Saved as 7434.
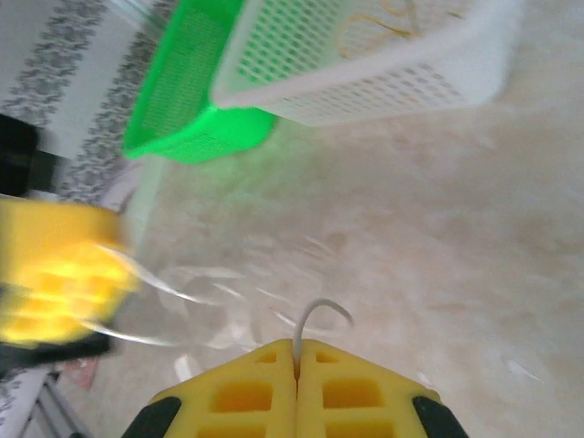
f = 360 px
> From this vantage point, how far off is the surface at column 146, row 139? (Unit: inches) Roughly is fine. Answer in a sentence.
I'd say 21 in.
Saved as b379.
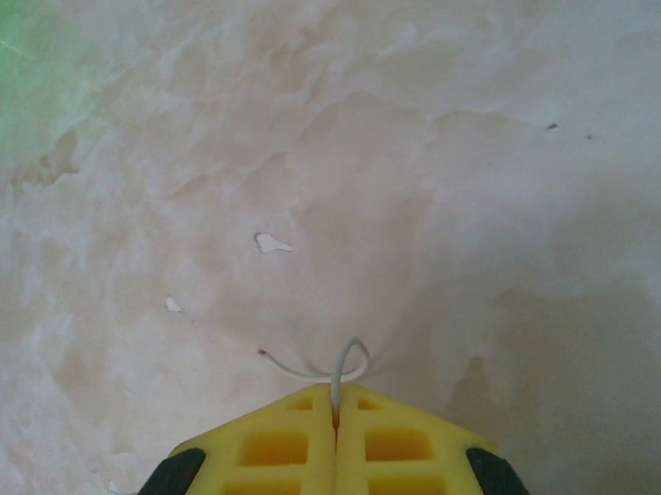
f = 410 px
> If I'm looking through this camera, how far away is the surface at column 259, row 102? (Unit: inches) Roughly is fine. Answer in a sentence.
I'd say 6 in.
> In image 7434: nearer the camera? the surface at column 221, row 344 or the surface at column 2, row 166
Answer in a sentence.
The surface at column 2, row 166 sits closer.
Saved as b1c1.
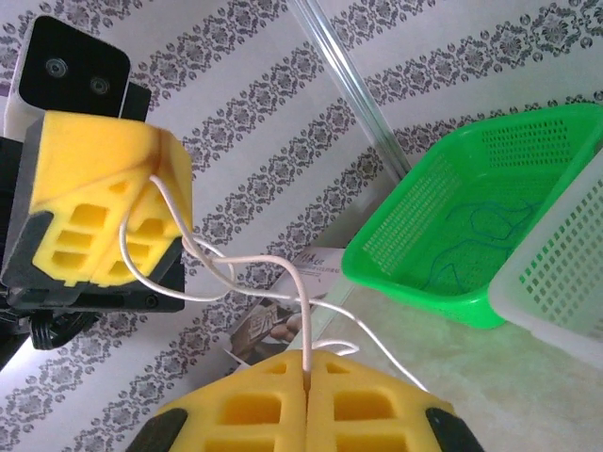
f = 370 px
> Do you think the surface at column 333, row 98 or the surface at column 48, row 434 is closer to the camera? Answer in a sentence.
The surface at column 48, row 434 is closer to the camera.
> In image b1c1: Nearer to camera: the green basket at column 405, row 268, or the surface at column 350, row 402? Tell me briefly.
The surface at column 350, row 402, I think.
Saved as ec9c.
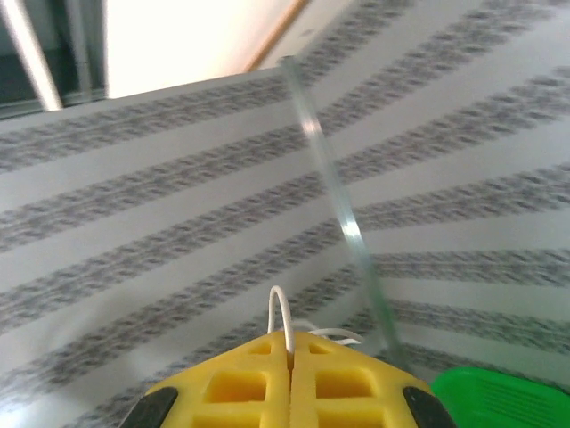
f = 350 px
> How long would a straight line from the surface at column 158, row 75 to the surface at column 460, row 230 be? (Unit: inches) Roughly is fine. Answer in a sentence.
I'd say 123 in.
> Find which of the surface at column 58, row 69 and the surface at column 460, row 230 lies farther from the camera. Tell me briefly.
Probably the surface at column 58, row 69.
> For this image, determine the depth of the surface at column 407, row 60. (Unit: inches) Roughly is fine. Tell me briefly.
26 in from the camera.
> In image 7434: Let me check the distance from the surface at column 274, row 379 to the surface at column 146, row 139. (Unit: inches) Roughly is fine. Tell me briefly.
Close to 21 in.
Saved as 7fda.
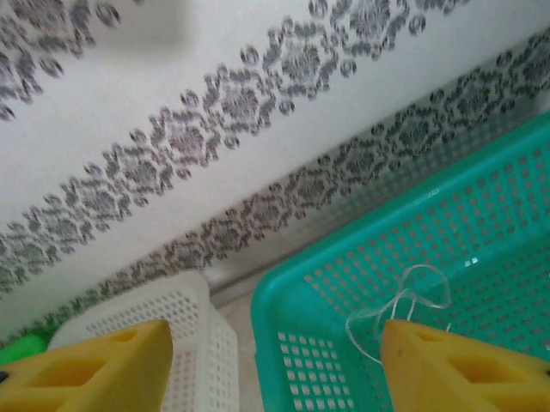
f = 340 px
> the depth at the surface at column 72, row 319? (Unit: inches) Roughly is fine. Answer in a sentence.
It's about 17 in away.
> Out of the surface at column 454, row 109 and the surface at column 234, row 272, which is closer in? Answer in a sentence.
The nearer one is the surface at column 454, row 109.
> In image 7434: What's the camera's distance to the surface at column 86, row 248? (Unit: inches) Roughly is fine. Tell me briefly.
Roughly 5 in.
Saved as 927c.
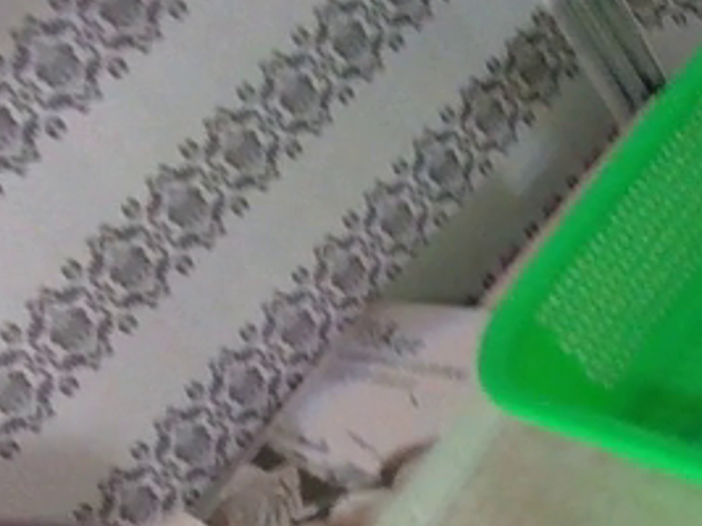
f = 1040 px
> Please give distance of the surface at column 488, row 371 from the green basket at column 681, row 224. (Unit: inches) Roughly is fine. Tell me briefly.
Roughly 7 in.
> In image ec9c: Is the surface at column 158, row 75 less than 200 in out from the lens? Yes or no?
Yes
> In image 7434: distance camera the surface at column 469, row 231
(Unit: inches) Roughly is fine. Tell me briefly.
Around 9 in.
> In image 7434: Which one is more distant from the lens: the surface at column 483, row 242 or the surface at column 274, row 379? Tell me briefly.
Farther: the surface at column 483, row 242
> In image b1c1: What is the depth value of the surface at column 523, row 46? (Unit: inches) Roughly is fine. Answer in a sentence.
It's about 21 in away.
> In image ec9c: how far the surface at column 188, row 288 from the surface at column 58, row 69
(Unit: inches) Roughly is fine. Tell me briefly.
About 146 in apart.
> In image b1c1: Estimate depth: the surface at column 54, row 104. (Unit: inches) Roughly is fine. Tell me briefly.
About 7 in from the camera.
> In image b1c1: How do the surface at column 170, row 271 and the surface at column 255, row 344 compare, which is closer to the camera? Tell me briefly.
Going with the surface at column 170, row 271.
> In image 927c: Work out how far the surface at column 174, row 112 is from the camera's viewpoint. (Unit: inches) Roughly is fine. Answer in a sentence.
It's roughly 29 in from the lens.
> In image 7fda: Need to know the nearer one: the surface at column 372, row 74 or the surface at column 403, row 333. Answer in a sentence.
It's the surface at column 403, row 333.
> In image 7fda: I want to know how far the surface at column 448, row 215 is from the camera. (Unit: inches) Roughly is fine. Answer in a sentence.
The depth is 11 in.
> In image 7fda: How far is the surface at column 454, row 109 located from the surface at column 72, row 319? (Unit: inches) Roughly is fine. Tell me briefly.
About 20 in.
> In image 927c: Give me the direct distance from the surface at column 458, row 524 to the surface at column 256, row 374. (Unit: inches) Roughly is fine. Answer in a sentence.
I'd say 8 in.
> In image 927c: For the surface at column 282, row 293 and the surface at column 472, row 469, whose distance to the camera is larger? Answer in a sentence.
The surface at column 282, row 293 is the more distant one.
